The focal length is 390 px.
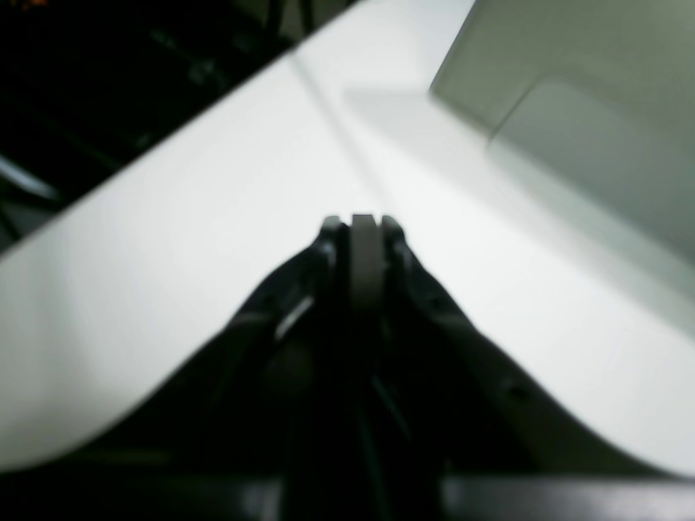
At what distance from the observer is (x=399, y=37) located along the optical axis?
0.626 m

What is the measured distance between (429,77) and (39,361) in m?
0.565

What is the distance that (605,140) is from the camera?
0.460 meters

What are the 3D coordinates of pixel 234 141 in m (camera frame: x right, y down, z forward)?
(-0.112, -0.119, 0.394)

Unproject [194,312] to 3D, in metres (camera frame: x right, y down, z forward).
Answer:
(-0.112, 0.038, 0.288)

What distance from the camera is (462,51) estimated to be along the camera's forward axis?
0.489 meters

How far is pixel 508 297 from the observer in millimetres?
386

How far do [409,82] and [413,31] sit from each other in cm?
15.8

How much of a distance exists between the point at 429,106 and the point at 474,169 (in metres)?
0.118

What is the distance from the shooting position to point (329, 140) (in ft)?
1.431

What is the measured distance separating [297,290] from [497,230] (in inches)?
15.32

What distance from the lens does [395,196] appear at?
16.37 inches

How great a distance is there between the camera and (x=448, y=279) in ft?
1.233

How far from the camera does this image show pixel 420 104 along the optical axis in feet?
1.738

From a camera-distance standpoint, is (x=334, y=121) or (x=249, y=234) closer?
(x=249, y=234)

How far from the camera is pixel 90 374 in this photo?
247 millimetres

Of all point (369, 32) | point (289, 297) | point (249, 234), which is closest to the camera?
point (289, 297)

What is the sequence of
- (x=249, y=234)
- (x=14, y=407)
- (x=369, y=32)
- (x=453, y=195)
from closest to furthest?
(x=14, y=407)
(x=249, y=234)
(x=453, y=195)
(x=369, y=32)

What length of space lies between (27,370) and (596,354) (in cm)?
46.1

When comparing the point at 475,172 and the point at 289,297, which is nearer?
the point at 289,297

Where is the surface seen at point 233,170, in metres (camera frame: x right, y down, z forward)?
(-0.107, -0.085, 0.373)

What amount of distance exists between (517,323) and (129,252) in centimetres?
34.1

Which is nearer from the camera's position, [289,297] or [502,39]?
[289,297]
